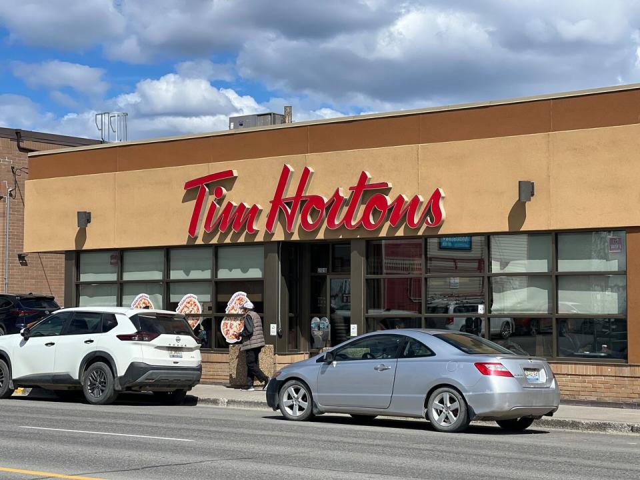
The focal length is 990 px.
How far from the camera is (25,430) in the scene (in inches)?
515

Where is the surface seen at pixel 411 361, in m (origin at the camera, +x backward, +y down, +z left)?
(-14.31, 1.76, -1.32)

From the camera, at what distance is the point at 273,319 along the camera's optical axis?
2167cm

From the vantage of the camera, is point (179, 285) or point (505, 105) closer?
point (505, 105)

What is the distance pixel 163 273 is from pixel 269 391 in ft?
27.5

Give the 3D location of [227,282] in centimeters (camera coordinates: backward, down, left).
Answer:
(-2255, 97, 211)

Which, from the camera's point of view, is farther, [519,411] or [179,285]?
[179,285]

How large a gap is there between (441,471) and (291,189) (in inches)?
486

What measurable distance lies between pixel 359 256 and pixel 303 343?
2843mm

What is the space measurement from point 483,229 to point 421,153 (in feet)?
6.75

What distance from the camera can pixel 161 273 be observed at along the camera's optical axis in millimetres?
23609

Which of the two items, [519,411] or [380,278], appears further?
[380,278]

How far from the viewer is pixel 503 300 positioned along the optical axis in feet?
62.6

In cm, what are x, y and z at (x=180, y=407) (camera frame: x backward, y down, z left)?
(-1827, 308, 258)

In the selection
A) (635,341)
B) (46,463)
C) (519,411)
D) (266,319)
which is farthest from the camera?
(266,319)

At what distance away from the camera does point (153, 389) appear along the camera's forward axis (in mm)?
17859

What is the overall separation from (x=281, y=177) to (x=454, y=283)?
4.55 meters

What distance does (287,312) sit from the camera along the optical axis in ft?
71.6

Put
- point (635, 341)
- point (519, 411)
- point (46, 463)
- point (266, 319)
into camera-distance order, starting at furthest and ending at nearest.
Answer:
point (266, 319) > point (635, 341) > point (519, 411) > point (46, 463)

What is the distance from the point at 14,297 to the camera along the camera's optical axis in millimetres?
27609

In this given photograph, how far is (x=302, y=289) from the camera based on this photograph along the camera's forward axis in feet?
73.8

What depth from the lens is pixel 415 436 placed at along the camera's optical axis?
43.7 ft

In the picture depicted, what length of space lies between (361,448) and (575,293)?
799 centimetres
